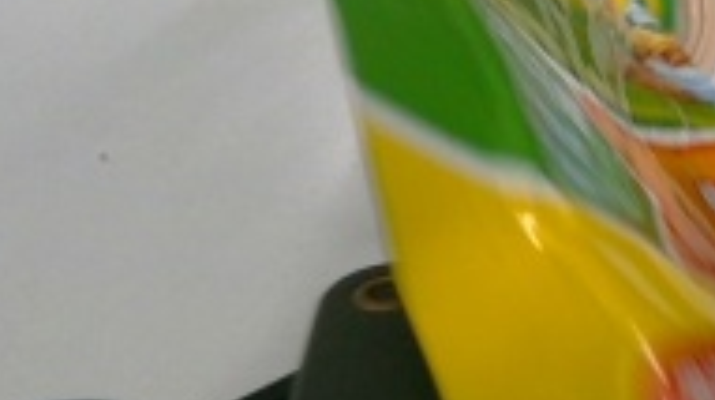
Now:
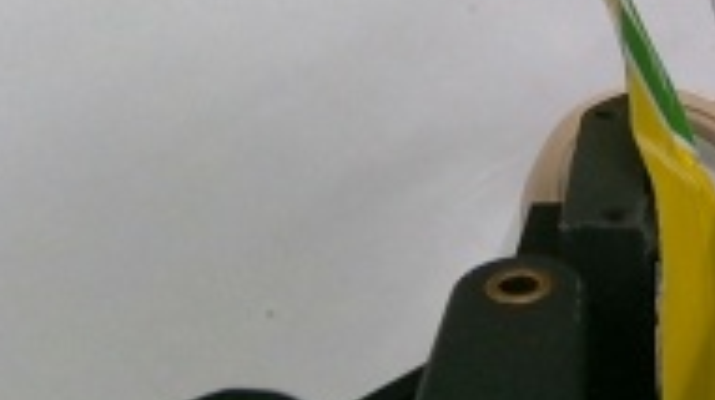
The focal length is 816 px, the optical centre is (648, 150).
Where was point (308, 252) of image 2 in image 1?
[149, 87]
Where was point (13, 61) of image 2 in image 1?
out of view
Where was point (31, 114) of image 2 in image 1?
out of view
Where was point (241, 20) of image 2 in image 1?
out of view
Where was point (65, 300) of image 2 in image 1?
out of view
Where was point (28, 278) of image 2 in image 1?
out of view
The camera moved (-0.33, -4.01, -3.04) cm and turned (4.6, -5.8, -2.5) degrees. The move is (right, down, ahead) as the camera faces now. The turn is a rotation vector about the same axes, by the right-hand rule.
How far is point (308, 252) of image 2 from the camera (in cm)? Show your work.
Match in image 1: (149, 87)
Lens distortion: small
Without the rotation = (149, 87) rotated by (-4.6, 5.8, 2.5) degrees = (259, 136)
Shift in y = 136 - 252 = -116 px
Pixels from centre = 136 - 150 = -14 px
Depth = (focal length × move down - pixels from centre × move ahead) / shift = (816 × (-4.01) - (-14) × (-3.04)) / (-116) = (-3272.16 - 42.56) / (-116) = -3314.72 / (-116) = 28.6 cm
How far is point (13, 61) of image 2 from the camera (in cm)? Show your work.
Match in image 1: out of view, so can't triangulate
Depth by eye ≈ 28.1 cm
